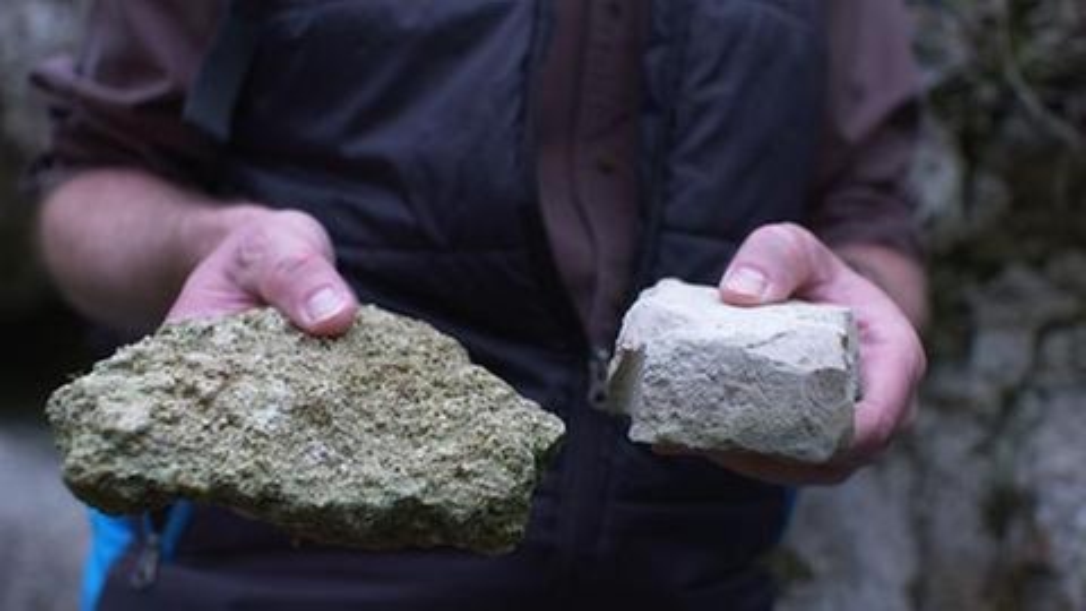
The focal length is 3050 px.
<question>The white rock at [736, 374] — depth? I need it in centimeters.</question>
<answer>123.7 centimeters.</answer>
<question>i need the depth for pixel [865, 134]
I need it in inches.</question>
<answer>62.8 inches.</answer>
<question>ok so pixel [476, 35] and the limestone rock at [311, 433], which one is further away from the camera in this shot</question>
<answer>Pixel [476, 35].</answer>
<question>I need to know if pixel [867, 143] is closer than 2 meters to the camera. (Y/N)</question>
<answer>Y.</answer>
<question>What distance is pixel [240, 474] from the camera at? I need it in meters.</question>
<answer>1.187 meters.</answer>
